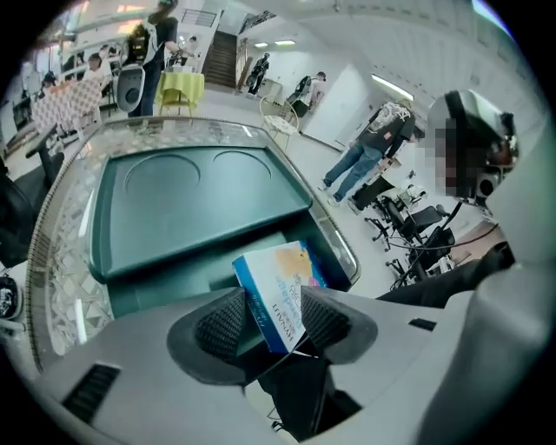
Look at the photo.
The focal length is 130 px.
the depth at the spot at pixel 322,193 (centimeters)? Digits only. 181.9
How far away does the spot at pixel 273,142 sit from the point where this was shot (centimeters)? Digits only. 44.9
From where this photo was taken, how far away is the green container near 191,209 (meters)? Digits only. 0.122
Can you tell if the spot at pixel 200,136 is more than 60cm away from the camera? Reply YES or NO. NO.
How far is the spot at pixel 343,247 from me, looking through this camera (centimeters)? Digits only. 28.9
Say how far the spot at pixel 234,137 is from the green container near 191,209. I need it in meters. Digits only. 0.357
